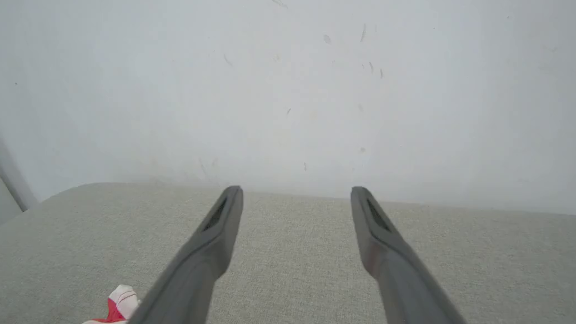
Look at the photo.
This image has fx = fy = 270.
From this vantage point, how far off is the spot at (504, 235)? 14.2 in.
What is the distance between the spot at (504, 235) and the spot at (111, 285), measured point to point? 19.8 in.
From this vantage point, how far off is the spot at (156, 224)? 16.8 in.
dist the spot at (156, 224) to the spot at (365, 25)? 18.4 in.
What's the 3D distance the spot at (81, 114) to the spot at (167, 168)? 10.4 in.
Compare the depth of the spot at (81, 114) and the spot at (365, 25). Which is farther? The spot at (81, 114).
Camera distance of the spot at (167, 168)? 28.6 in.
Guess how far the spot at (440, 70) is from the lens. 17.9 in.
